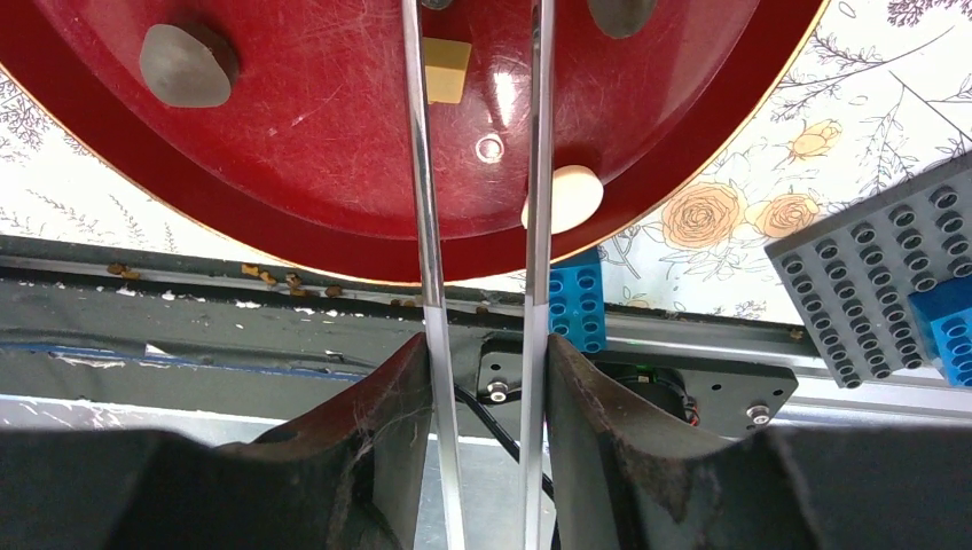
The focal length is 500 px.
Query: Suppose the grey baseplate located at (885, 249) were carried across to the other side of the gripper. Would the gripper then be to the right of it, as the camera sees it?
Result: Yes
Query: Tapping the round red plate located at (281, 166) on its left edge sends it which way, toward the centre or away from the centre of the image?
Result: Toward the centre
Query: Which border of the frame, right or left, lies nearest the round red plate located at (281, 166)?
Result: Left
